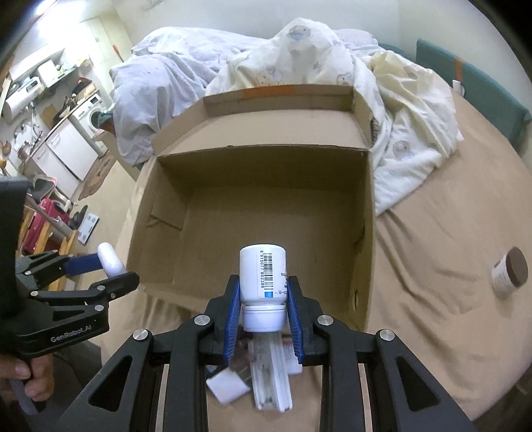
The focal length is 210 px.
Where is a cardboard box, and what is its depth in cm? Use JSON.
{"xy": [266, 164], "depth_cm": 24.7}
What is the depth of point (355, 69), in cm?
28.1
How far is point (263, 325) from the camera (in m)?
0.101
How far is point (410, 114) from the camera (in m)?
0.287
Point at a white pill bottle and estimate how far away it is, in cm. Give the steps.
Location: (263, 263)
Opposite edges: (240, 289), (287, 287)
Apparent span = √((287 - 240)² + (289 - 287)²) = 47 px
Actual span ≈ 2.5 cm
Depth = focal length × actual span / apparent span = 210 × 2.5 / 47 = 11.2 cm
